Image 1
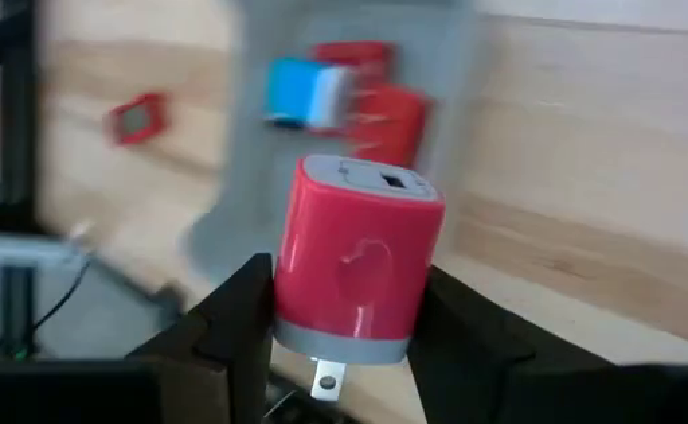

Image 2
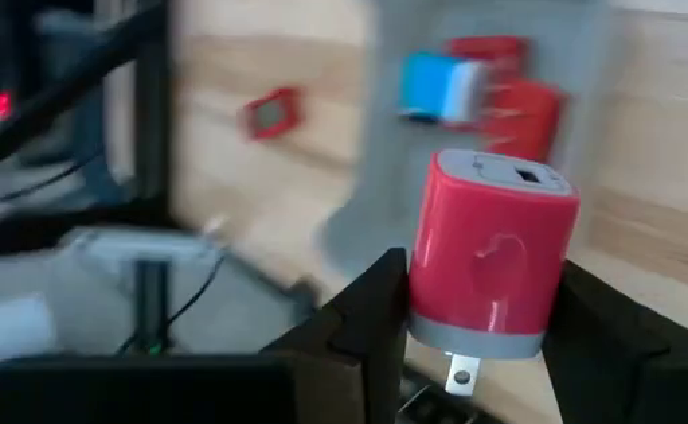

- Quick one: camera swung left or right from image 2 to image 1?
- Right.
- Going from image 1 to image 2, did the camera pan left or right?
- Left.
